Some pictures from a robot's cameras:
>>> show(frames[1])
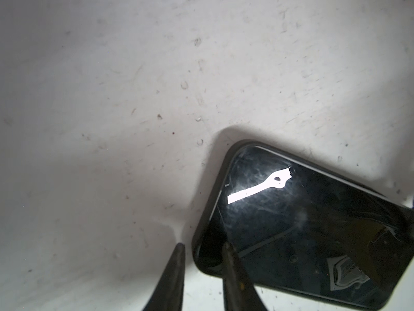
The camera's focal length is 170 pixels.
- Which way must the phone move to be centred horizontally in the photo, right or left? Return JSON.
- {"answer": "left"}
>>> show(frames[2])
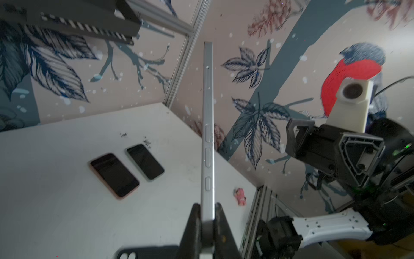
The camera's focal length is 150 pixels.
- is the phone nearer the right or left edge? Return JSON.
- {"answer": "left"}
